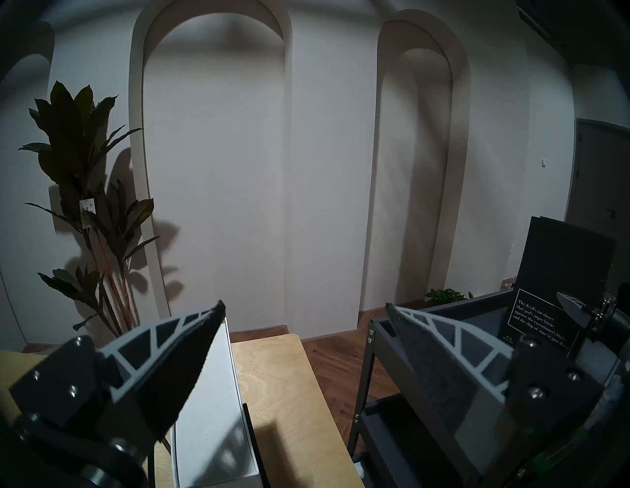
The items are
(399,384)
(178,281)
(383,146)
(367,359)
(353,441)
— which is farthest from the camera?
(383,146)

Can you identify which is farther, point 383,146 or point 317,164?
point 383,146

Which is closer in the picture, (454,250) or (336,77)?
(336,77)

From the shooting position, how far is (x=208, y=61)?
1161mm

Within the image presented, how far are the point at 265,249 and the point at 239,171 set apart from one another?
0.519 metres

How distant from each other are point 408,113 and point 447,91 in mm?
425

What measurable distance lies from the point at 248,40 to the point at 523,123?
88.22 inches

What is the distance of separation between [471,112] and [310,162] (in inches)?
49.45

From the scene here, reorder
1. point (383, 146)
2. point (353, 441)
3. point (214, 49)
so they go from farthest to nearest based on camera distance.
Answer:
point (383, 146), point (214, 49), point (353, 441)

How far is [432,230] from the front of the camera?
1.929m

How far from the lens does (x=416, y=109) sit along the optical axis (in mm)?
1586

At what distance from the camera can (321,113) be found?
124.1cm

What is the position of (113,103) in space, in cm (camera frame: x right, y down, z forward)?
(-77.5, -55.2, 79.3)

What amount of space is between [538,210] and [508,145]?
1.353 metres

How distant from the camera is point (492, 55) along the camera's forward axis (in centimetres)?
141.2

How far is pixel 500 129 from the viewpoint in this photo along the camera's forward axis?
63.48 inches

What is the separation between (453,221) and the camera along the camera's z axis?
5.780 feet

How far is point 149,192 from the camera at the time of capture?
1282 mm

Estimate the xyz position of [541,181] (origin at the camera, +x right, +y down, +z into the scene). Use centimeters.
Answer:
(268.5, -69.5, 226.0)

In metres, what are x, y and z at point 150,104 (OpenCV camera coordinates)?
(-0.849, -0.747, 1.146)

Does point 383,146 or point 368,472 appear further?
point 383,146

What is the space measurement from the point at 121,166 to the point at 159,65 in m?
0.600

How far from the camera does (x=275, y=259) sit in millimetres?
1618
